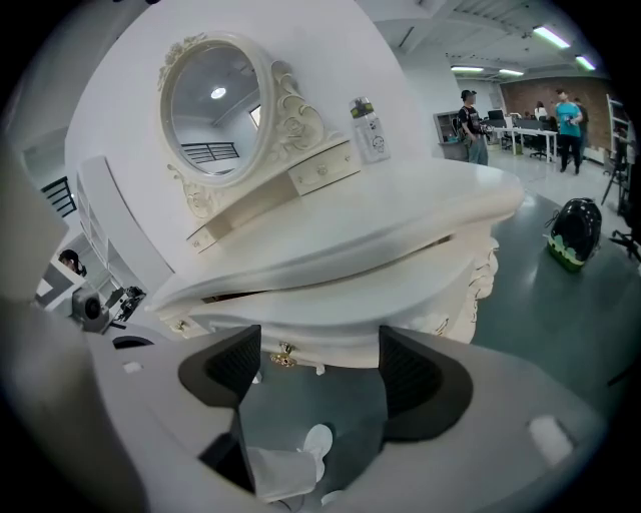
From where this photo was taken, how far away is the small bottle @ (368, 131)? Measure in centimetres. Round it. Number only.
32
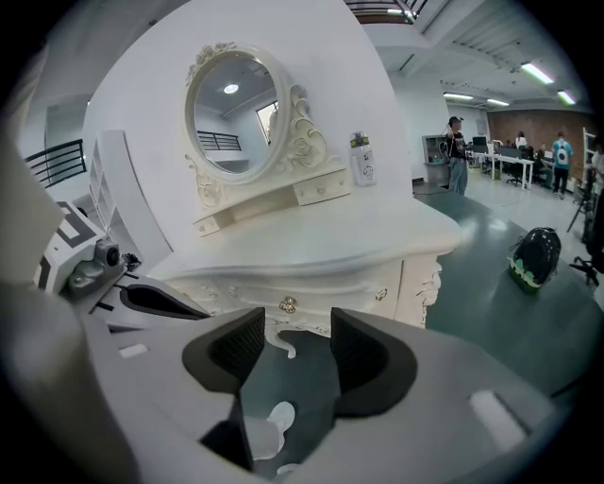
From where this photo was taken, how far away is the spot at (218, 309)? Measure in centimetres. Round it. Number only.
39
